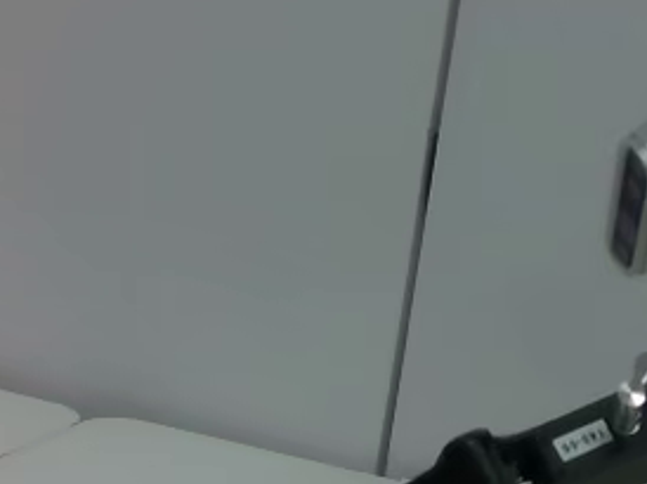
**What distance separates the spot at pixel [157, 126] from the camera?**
About 88.8 cm.

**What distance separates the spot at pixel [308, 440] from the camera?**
About 88.3 cm.

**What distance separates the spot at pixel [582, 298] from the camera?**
About 82.2 cm.

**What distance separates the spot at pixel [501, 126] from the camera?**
About 82.3 cm.

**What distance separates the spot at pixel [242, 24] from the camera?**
About 86.3 cm.

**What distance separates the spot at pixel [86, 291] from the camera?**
About 91.8 cm.

